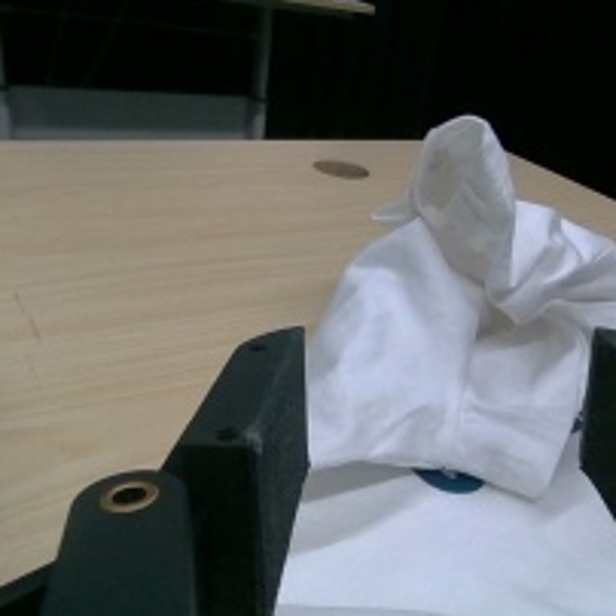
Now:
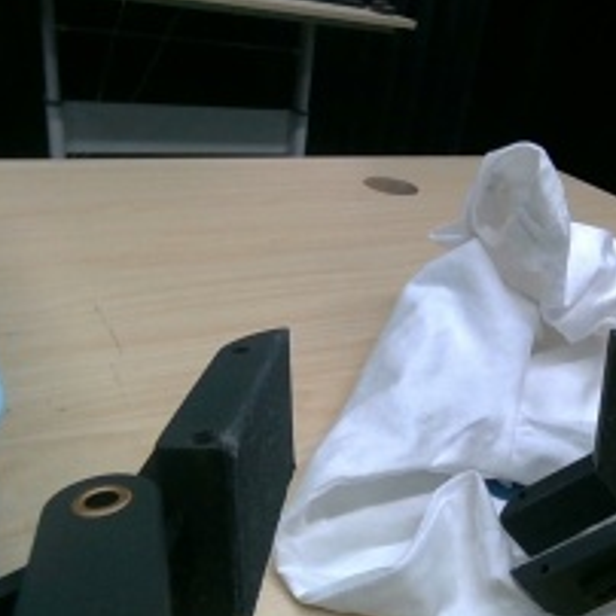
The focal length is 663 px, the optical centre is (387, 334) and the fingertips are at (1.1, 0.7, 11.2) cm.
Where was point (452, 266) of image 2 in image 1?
[395, 247]
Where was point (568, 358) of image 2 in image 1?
[515, 342]
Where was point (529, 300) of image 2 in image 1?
[473, 281]
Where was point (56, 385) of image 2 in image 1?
out of view
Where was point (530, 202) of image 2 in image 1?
[474, 179]
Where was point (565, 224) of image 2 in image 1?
[510, 201]
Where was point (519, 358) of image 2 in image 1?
[464, 342]
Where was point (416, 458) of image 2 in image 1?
[353, 449]
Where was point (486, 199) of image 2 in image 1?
[429, 177]
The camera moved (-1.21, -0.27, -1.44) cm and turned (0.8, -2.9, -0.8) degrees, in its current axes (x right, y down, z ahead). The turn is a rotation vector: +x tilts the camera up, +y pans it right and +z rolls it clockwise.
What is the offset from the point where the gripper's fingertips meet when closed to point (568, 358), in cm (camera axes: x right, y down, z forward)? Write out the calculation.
Match in image 1: (515, 342)
Lens distortion: small
Without the rotation = (515, 342) rotated by (-0.8, 2.9, 0.8) degrees = (550, 353)
Disparity in x = 550 - 568 = -18 px
Pixels from centre = 550 - 387 = 163 px
Depth = (focal length * move right - pixels from centre * move ahead) / disparity = (663 * (-1.21) - 163 * (-1.44)) / (-18) = (-802.23 - (-234.72)) / (-18) = -567.51 / (-18) = 31.5 cm
Right of the camera = (x - centre x) * depth / focal length = (568 - 387) * 31.5 / 663 = 8.6 cm
Down from the camera = (y - centre y) * depth / focal length = (358 - 334) * 31.5 / 663 = 1.1 cm
Offset = (right, down, depth) - fingertips = (8.6, 1.1, 31.5) - (1.1, 0.7, 11.2) = (7.5, 0.4, 20.3) cm
Would the fingertips close on that exact spot? no
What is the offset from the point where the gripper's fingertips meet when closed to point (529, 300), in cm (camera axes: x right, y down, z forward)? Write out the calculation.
Match in image 1: (473, 281)
Lens distortion: small
Without the rotation = (473, 281) rotated by (-0.8, 2.9, 0.8) degrees = (508, 291)
Disparity in x = 508 - 529 = -21 px
Pixels from centre = 508 - 387 = 121 px
Depth = (focal length * move right - pixels from centre * move ahead) / disparity = (663 * (-1.21) - 121 * (-1.44)) / (-21) = (-802.23 - (-174.24)) / (-21) = -627.99 / (-21) = 29.9 cm
Right of the camera = (x - centre x) * depth / focal length = (529 - 387) * 29.9 / 663 = 6.4 cm
Down from the camera = (y - centre y) * depth / focal length = (300 - 334) * 29.9 / 663 = -1.5 cm
Offset = (right, down, depth) - fingertips = (6.4, -1.5, 29.9) - (1.1, 0.7, 11.2) = (5.3, -2.2, 18.7) cm
Would the fingertips close on that exact spot? no
